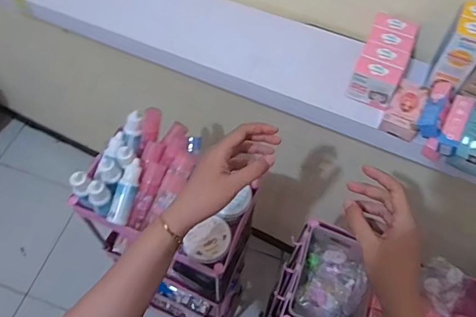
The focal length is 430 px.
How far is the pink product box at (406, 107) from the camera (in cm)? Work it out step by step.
Edge pixels: (416, 84), (396, 137)
True span ≈ 7.9 cm
Apparent span = √((416 − 396)² + (137 − 84)²) = 57 px
Distance from the camera = focal length × true span / apparent span = 430 × 7.9 / 57 = 59.6 cm
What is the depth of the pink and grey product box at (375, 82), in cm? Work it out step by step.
Edge pixels: (352, 72), (396, 90)
True span ≈ 6.6 cm
Apparent span = √((396 − 352)² + (90 − 72)²) = 48 px
Distance from the camera = focal length × true span / apparent span = 430 × 6.6 / 48 = 59.1 cm
